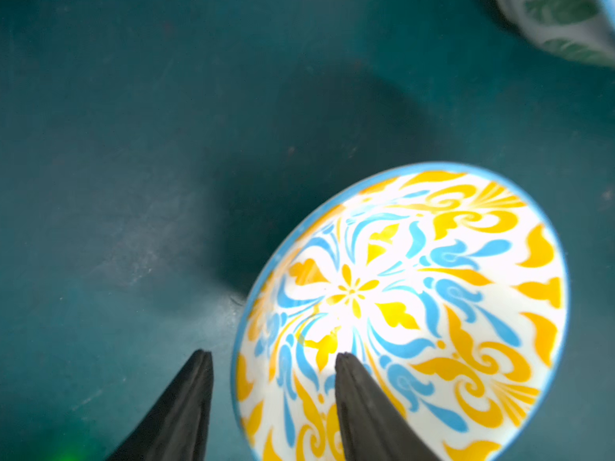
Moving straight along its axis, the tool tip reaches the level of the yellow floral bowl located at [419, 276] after 0.039 metres.
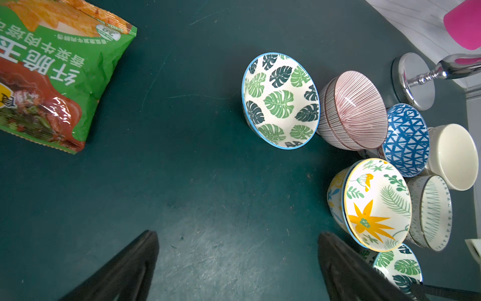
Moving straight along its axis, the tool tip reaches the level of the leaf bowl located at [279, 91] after 0.211 metres.
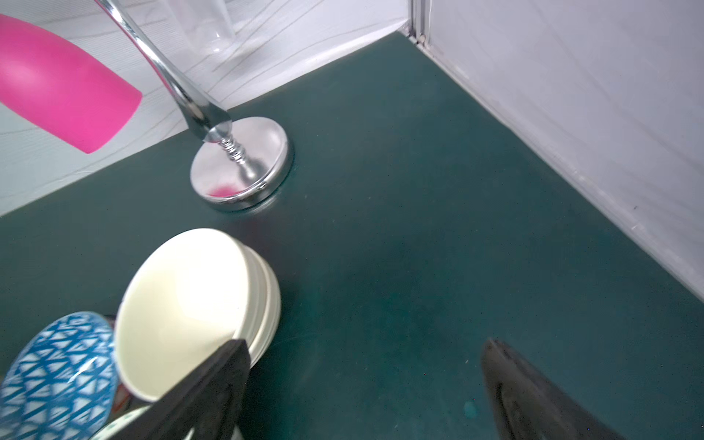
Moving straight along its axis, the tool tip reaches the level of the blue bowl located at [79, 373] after 0.061 metres.
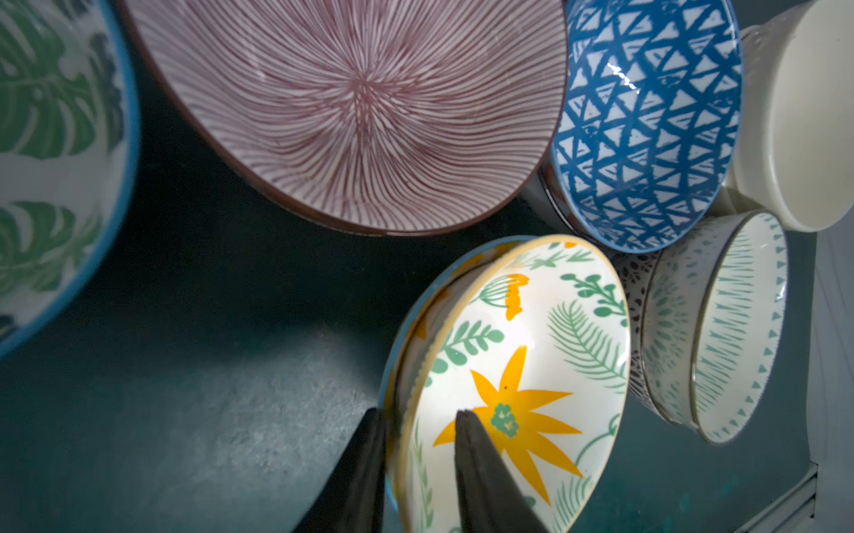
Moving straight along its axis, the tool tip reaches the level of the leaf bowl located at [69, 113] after 0.039 metres.
